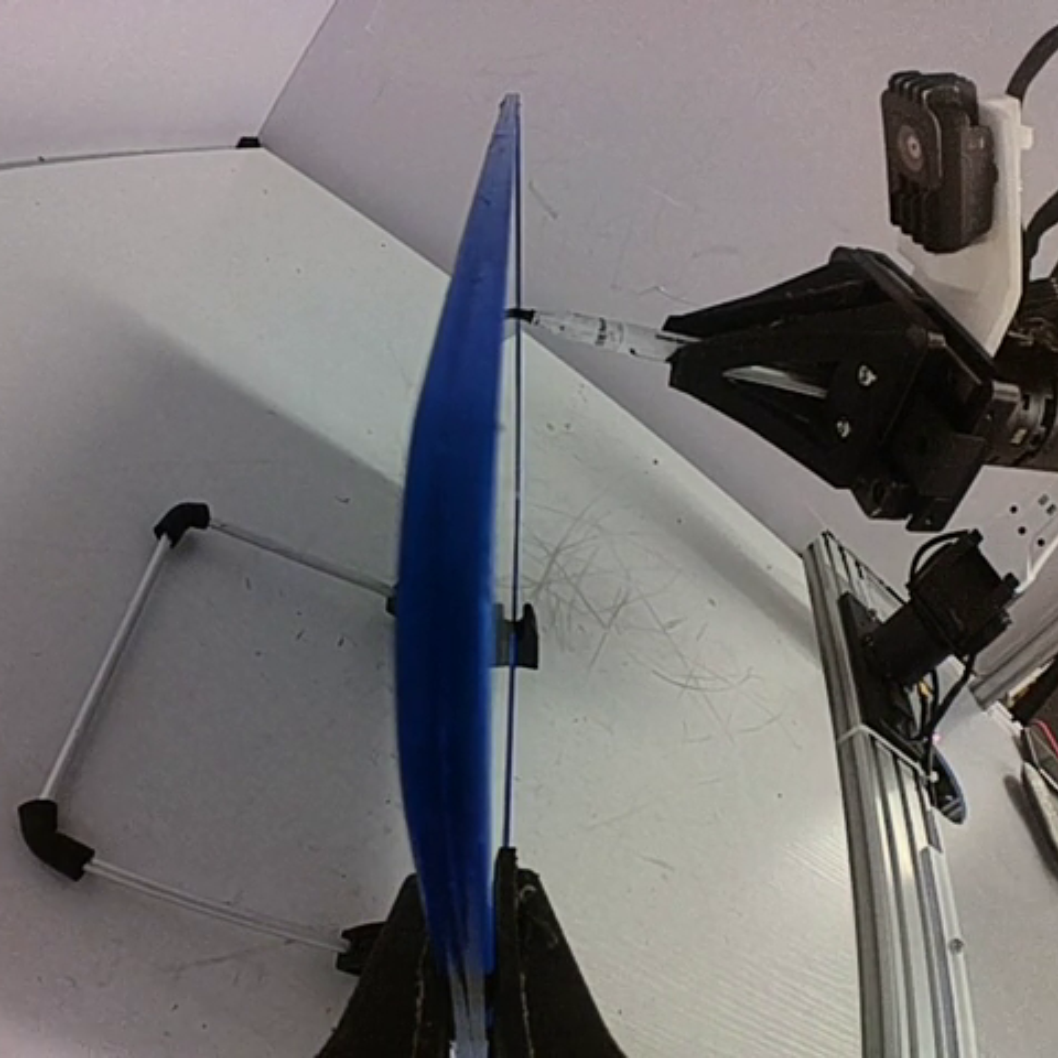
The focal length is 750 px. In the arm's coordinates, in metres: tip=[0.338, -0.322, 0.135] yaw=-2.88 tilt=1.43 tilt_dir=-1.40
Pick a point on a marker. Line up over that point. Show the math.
Marker: pixel (600, 331)
Where the gripper would land: (219, 1056)
Gap right in the picture ~ 0.027 m
Gap up in the picture ~ 0.176 m
Picture right, in the arm's axes = (cos(yaw), sin(yaw)) = (cos(-2.88), sin(-2.88)) = (-0.966, -0.259)
Picture up, in the arm's axes = (-sin(yaw), cos(yaw)) = (0.259, -0.966)
Move = gap right * picture right + gap up * picture up = 0.027 * (-0.966, -0.259) + 0.176 * (0.259, -0.966) = (0.020, -0.177) m
Target = tip + move = (0.338, -0.322) + (0.020, -0.177) = (0.358, -0.499) m
Length of the move = sqrt(0.020**2 + (-0.177)**2) = 0.178 m
Already lined up (within 0.02 m)? 0.178 >= 0.02, so no
